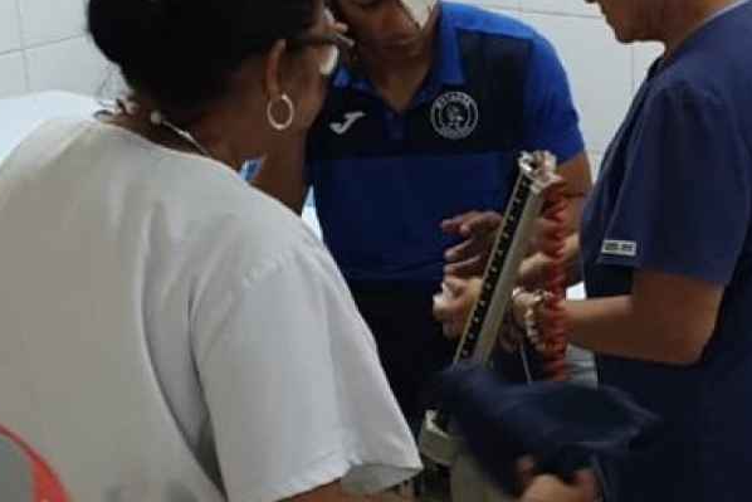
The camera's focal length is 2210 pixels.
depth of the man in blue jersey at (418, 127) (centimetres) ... 356.1
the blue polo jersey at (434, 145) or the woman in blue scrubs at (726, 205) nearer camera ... woman in blue scrubs
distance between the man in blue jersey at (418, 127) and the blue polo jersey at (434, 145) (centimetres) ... 4.0
